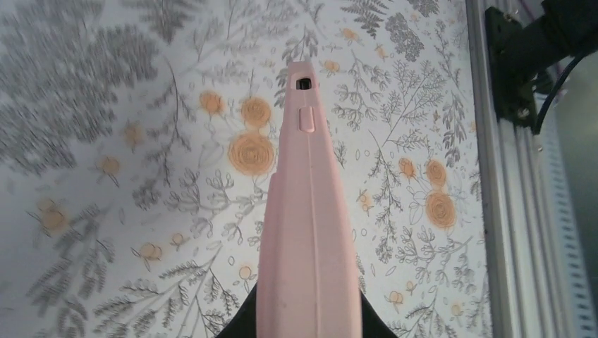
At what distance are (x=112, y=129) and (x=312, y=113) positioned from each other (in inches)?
7.89

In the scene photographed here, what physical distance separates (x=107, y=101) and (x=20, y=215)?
9.5 cm

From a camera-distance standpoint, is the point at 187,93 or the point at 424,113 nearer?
the point at 187,93

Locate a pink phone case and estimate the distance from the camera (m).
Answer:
(308, 212), 0.056 m

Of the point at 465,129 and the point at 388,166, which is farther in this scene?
the point at 465,129

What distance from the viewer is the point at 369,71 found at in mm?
342

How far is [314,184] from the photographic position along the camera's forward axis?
0.061 m

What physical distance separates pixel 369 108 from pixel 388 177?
0.077 meters

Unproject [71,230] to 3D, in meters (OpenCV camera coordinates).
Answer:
(-0.148, 0.041, 0.196)

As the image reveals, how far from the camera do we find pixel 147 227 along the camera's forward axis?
213mm

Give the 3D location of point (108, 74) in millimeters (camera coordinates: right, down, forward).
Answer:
(-150, -73, 236)

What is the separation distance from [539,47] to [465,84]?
0.097 meters

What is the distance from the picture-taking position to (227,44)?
11.22 inches

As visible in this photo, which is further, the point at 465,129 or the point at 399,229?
the point at 465,129

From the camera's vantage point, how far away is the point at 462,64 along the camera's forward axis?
1.353 feet

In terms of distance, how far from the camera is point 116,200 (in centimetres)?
21.1

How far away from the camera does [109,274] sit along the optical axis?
196mm

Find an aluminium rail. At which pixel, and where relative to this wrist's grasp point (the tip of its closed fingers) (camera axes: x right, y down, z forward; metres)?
(508, 212), offset (0.238, 0.017, 0.254)

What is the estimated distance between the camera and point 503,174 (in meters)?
0.367
